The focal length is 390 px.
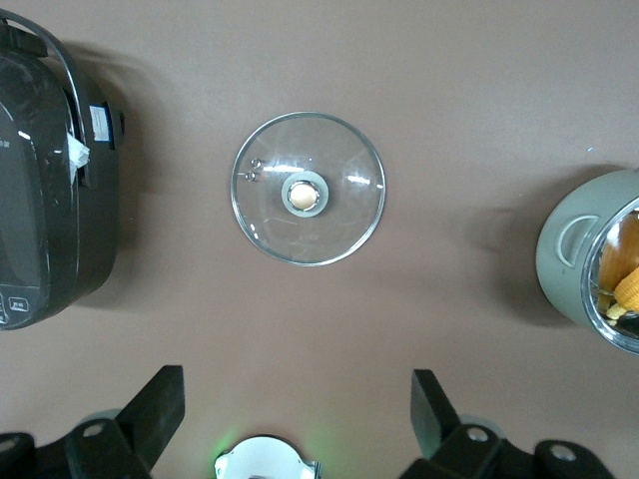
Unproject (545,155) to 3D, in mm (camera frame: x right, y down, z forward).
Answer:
(340, -135, 586)

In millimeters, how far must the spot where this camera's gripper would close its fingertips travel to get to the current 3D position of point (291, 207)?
431

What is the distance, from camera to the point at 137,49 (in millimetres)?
568

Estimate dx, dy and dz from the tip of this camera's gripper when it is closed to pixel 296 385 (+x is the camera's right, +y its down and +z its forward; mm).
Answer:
(-37, 191, 523)

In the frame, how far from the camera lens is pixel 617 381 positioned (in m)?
0.67

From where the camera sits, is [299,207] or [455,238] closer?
[299,207]

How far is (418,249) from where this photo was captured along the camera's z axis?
0.63 metres

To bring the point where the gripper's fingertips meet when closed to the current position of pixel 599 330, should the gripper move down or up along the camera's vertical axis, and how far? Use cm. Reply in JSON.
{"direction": "down", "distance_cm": 5.3}

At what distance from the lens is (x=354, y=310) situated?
2.139ft

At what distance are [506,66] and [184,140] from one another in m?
0.49

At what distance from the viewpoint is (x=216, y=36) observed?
56.2 centimetres

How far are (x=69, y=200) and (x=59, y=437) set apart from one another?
534 millimetres

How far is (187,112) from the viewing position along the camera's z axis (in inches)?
23.13

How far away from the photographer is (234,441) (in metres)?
0.72

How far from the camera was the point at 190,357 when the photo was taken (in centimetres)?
68.2

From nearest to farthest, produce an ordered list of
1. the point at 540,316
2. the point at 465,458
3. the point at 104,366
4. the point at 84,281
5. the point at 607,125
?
the point at 465,458 < the point at 84,281 < the point at 607,125 < the point at 540,316 < the point at 104,366

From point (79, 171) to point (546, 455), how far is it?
53.0 cm

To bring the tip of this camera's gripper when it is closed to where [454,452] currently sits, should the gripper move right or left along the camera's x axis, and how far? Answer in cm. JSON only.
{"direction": "right", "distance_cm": 4.4}

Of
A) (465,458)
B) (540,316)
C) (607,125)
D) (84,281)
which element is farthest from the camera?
(540,316)

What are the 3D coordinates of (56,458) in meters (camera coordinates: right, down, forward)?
(-0.069, 0.056, 0.100)

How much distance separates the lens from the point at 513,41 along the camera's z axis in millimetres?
553

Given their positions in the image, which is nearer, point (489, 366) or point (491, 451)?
point (491, 451)

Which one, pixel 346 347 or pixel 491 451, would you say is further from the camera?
pixel 346 347

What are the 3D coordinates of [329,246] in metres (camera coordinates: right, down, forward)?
(0.012, 0.005, 0.628)

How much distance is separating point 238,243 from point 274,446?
38.0cm

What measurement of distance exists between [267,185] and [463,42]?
357 mm

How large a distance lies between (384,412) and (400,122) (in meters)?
0.50
